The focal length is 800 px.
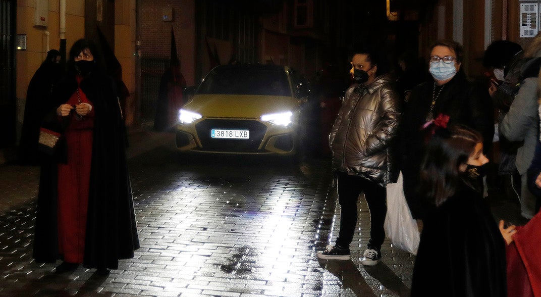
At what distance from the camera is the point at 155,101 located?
23308mm

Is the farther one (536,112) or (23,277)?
(23,277)

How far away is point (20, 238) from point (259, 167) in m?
5.93

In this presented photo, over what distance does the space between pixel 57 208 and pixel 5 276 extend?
63 cm

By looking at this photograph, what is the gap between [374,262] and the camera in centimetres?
641

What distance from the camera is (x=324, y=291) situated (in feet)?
18.5

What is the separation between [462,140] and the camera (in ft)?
10.4

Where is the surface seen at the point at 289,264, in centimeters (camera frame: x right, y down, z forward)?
(16, 94, 649)

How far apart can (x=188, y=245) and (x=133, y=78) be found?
12.7m

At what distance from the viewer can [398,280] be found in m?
5.97

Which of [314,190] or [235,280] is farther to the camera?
[314,190]

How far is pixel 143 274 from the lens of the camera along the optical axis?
242 inches

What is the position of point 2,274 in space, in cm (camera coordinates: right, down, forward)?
(-202, 95, 610)

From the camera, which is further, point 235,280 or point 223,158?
point 223,158

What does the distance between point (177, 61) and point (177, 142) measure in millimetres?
7405

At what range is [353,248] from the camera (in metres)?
7.08

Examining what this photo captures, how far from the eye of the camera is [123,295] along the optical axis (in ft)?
18.2

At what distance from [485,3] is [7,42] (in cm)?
800

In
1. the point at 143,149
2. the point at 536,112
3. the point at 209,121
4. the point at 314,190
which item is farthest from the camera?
the point at 143,149

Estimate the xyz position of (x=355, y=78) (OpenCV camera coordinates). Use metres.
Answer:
(0.69, -0.57, 6.48)

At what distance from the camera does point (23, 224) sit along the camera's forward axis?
810cm

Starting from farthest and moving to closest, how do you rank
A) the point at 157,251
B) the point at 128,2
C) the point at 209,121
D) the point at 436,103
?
the point at 128,2 > the point at 209,121 > the point at 157,251 > the point at 436,103

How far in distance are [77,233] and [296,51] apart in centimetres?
3987
